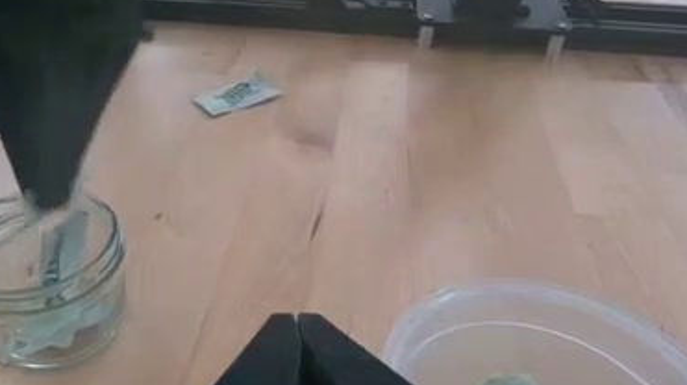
measured depth of the spot at <624, 39>:
56.6 cm
the wider tub near <580, 369> or the spot at <684, 37> in front:
the wider tub near <580, 369>
the spot at <136, 350> camera range:
24.7 cm
